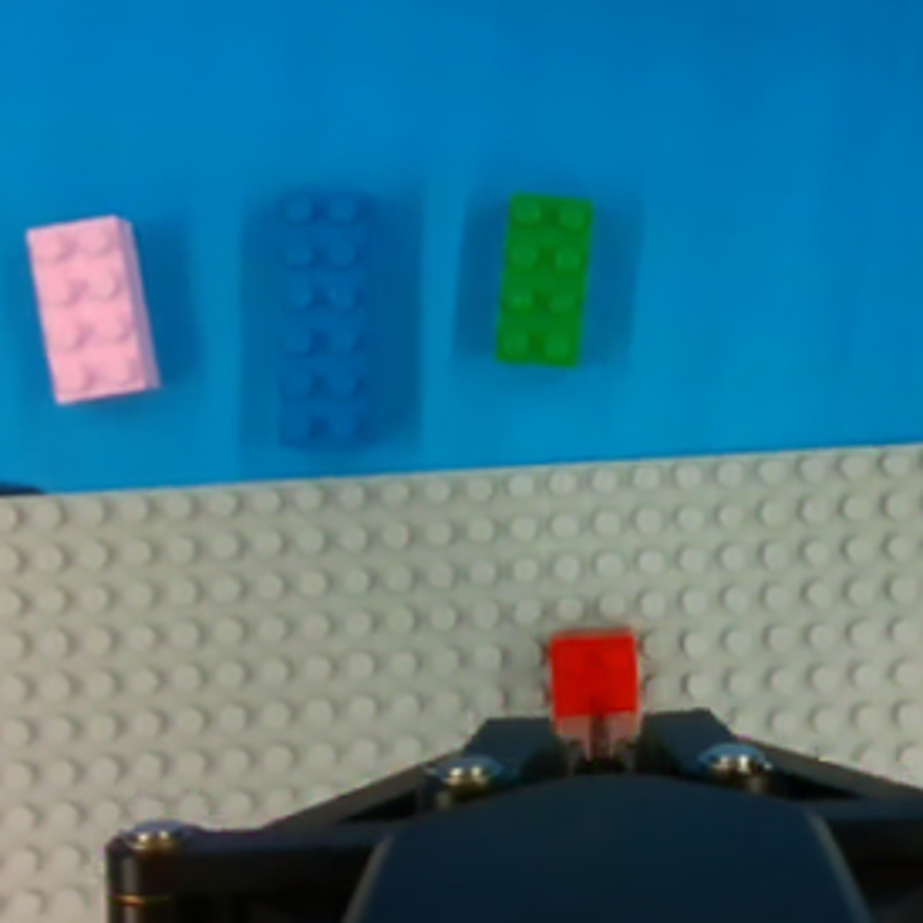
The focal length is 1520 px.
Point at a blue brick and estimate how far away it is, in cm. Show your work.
Position in the image: (321, 217)
Edge pixels: (325, 193), (325, 449)
Apparent span = 449 − 193 = 256 px
Real span ≈ 4.9 cm
Depth = focal length × real span / apparent span = 1520 × 4.9 / 256 = 29.1 cm
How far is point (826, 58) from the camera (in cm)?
29.7
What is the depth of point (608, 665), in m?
0.283
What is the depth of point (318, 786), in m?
0.288
